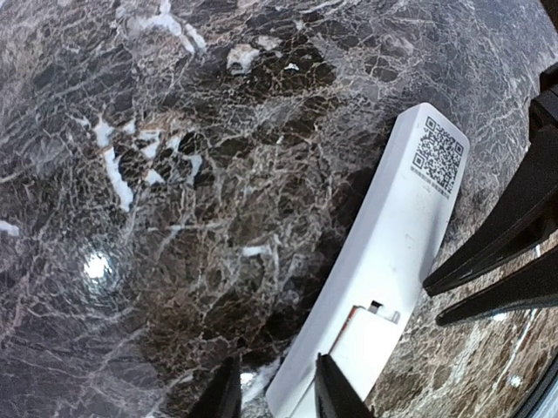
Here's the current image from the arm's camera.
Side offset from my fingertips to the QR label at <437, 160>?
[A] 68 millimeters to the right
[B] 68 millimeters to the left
[A]
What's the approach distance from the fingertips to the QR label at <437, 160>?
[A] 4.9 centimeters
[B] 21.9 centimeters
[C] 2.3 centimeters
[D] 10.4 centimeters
[A]
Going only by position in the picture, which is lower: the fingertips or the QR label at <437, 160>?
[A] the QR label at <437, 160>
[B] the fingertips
[B]
